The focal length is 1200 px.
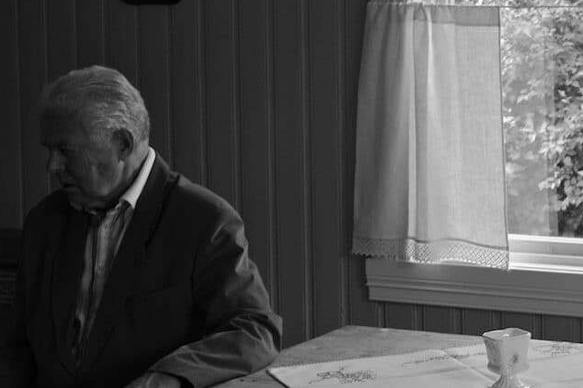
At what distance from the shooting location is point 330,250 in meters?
3.59

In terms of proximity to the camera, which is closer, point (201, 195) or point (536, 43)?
point (201, 195)

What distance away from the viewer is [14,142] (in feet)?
13.4

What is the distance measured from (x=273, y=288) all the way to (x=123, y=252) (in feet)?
3.66

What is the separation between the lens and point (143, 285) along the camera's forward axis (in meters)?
2.59

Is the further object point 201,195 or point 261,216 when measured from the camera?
point 261,216

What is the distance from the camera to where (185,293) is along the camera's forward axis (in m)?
2.57

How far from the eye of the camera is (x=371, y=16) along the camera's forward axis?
341 centimetres

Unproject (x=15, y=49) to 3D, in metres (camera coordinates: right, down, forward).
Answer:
(-0.92, -0.48, 4.05)

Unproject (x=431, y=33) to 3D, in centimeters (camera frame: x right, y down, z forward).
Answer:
(39, -45, 336)

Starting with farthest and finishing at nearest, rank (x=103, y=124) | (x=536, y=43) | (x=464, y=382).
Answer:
1. (x=536, y=43)
2. (x=103, y=124)
3. (x=464, y=382)

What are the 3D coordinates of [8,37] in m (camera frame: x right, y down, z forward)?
(-0.95, -0.52, 4.06)

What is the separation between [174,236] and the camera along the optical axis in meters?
2.61

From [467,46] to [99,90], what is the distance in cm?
116

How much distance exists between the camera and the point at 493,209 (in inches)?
131

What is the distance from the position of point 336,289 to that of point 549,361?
1.32 m

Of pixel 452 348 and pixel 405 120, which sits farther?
pixel 405 120

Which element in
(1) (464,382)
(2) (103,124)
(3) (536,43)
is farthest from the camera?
(3) (536,43)

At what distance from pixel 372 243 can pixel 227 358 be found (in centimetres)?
120

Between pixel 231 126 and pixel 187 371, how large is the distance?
1550 millimetres

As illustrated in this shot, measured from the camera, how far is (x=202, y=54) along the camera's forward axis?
12.3 feet

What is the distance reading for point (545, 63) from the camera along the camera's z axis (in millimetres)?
3356

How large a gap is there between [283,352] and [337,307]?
112 centimetres
